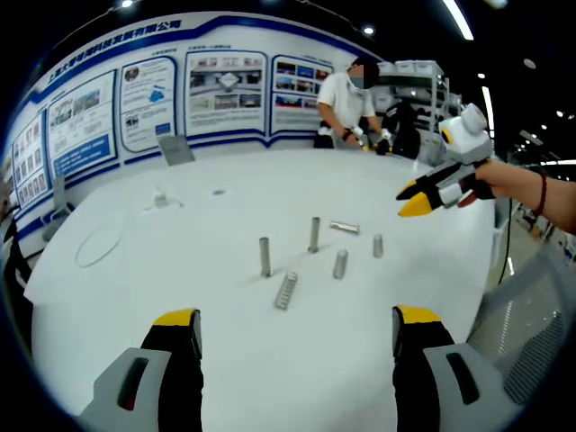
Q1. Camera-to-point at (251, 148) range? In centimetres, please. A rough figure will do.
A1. The scene depth at the point at (251, 148) is 218 cm.

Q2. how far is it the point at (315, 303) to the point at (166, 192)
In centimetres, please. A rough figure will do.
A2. The segment joining the point at (315, 303) and the point at (166, 192) has a length of 57 cm.

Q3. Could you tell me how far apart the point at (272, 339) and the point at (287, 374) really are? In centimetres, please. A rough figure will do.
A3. A string stretched from the point at (272, 339) to the point at (287, 374) would measure 4 cm.

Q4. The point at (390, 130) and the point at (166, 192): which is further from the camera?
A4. Of the point at (390, 130) and the point at (166, 192), the more distant from the viewpoint is the point at (390, 130).

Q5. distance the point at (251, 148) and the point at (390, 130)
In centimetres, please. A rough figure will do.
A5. In the real scene, the point at (251, 148) and the point at (390, 130) are separated by 182 cm, point to point.

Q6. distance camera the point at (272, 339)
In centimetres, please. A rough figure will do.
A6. The range from the camera to the point at (272, 339) is 17 cm.

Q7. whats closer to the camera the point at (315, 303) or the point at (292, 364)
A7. Comparing how far the point at (315, 303) and the point at (292, 364) are from the camera, the nearer is the point at (292, 364).

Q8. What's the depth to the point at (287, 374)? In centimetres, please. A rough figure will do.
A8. In this image, the depth of the point at (287, 374) is roughly 13 cm.

